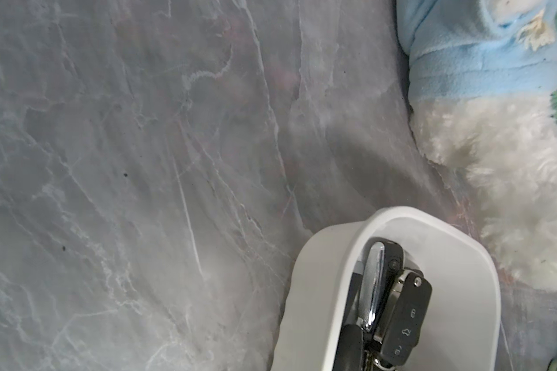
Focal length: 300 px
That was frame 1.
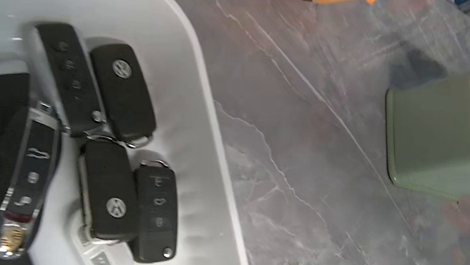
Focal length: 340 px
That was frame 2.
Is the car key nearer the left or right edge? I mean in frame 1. right
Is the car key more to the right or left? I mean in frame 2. left
